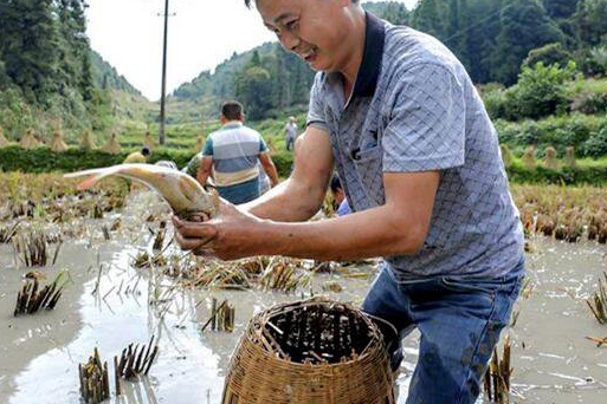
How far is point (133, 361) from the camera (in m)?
2.941
